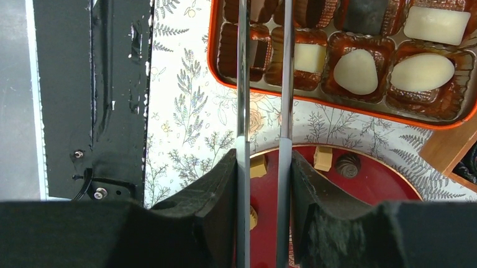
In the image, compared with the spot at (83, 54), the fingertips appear lower.
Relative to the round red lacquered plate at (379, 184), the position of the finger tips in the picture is higher.
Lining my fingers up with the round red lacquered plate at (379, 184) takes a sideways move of 133 mm right.
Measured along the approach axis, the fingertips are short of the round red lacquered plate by 62 mm.
